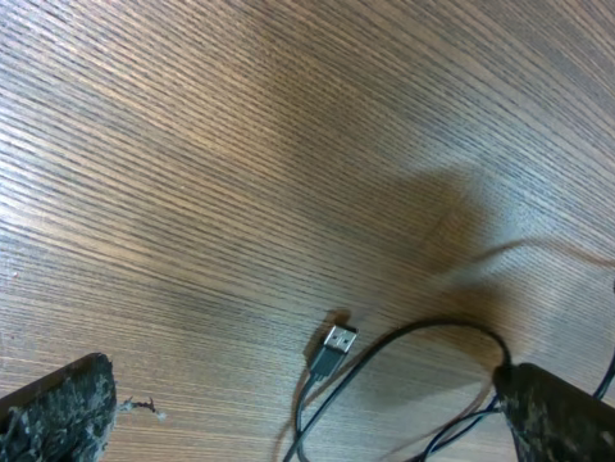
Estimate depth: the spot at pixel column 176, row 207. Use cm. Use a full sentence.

The z-distance from the camera to the spot at pixel column 176, row 207 is 15.1 centimetres.

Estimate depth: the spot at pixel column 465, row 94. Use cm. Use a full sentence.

The z-distance from the camera to the spot at pixel column 465, row 94 is 15.4 centimetres.

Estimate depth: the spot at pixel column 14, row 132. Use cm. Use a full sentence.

The z-distance from the camera to the spot at pixel column 14, row 132 is 12.6 centimetres.

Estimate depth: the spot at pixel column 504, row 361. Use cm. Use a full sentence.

The z-distance from the camera to the spot at pixel column 504, row 361 is 25.4 centimetres.

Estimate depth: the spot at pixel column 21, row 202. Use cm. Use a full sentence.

The z-distance from the camera to the spot at pixel column 21, row 202 is 13.7 centimetres.

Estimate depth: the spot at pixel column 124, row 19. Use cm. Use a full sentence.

The z-distance from the camera to the spot at pixel column 124, row 19 is 11.8 centimetres.

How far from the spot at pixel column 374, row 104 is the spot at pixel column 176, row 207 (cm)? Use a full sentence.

The distance separating the spot at pixel column 176, row 207 and the spot at pixel column 374, row 104 is roughly 8.0 centimetres.

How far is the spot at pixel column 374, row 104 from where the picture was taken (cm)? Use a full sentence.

The spot at pixel column 374, row 104 sits 14.8 centimetres from the camera.

